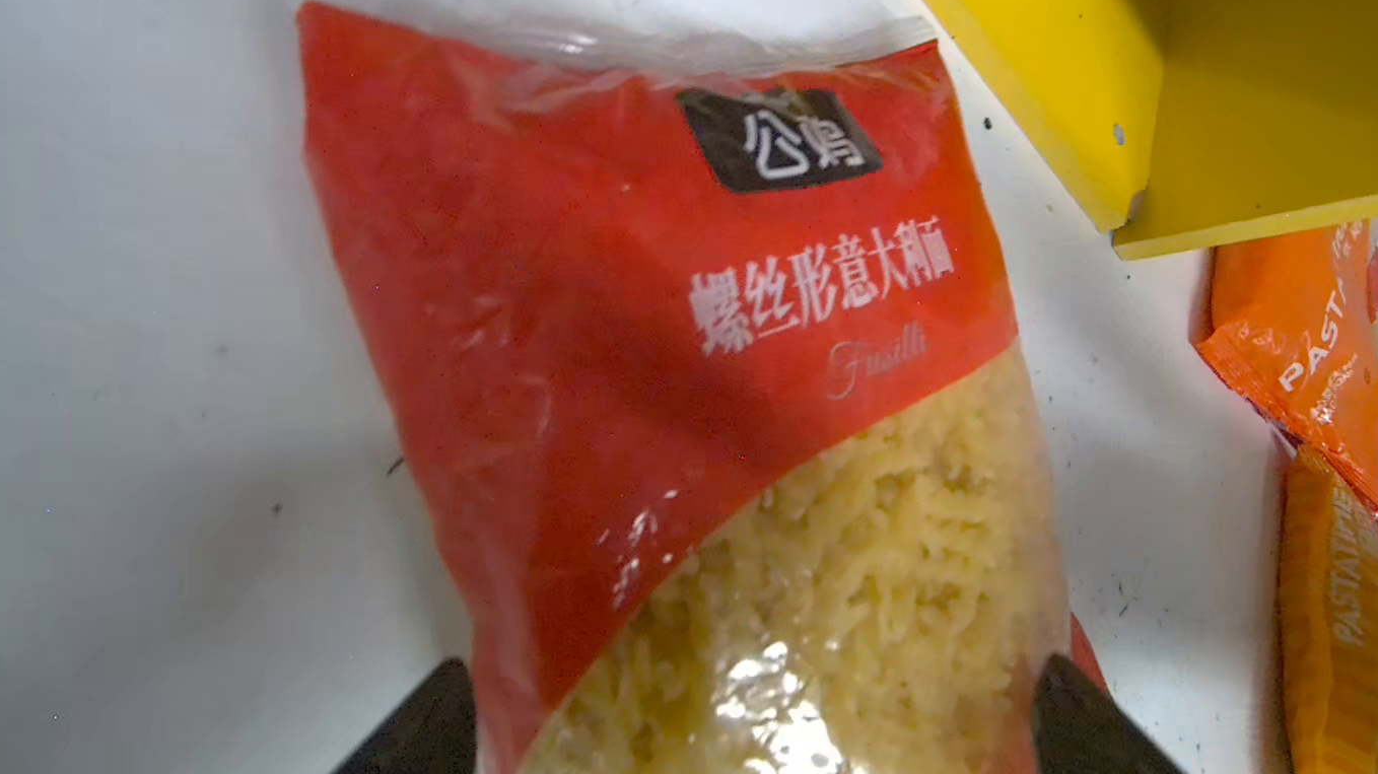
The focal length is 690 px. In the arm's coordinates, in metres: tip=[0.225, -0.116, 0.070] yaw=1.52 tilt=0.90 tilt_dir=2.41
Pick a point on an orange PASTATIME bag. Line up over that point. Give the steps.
Orange PASTATIME bag: pixel (1292, 339)
Going straight down, the gripper lands at: (672, 660)
Error right in the picture ≈ 0.394 m
Error up in the picture ≈ 0.079 m
Picture right, in the arm's axes = (cos(yaw), sin(yaw)) = (cos(1.52), sin(1.52)) = (0.051, 0.999)
Picture up, in the arm's axes = (-sin(yaw), cos(yaw)) = (-0.999, 0.051)
Move = error right · picture right + error up · picture up = 0.394 · (0.051, 0.999) + 0.079 · (-0.999, 0.051) = (-0.059, 0.398) m
Target = tip + move = (0.225, -0.116) + (-0.059, 0.398) = (0.166, 0.282) m
Distance to move = √((-0.059)² + 0.398²) = 0.402 m
Lined up before moving (within 0.02 m)? 0.402 ≥ 0.02, so no
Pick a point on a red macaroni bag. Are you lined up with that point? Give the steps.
Red macaroni bag: pixel (683, 292)
Going straight down, the gripper lands at: (672, 660)
Error right in the picture ≈ -0.001 m
Error up in the picture ≈ 0.054 m
Picture right, in the arm's axes = (cos(yaw), sin(yaw)) = (cos(1.52), sin(1.52)) = (0.051, 0.999)
Picture up, in the arm's axes = (-sin(yaw), cos(yaw)) = (-0.999, 0.051)
Move = error right · picture right + error up · picture up = -0.001 · (0.051, 0.999) + 0.054 · (-0.999, 0.051) = (-0.054, 0.002) m
Target = tip + move = (0.225, -0.116) + (-0.054, 0.002) = (0.171, -0.114) m
Distance to move = √((-0.054)² + 0.002²) = 0.054 m
Lined up (within 0.02 m)? 0.054 ≥ 0.02, so no
